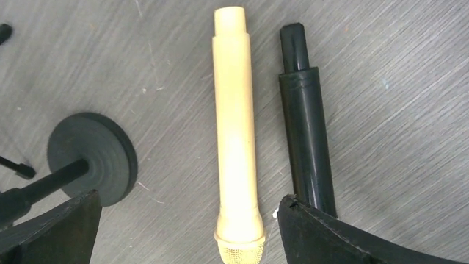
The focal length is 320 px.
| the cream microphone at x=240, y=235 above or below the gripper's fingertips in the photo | below |
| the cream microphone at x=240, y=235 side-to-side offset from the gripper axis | right: 45 millimeters |
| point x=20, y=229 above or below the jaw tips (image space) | below |
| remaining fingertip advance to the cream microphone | 52 millimeters |
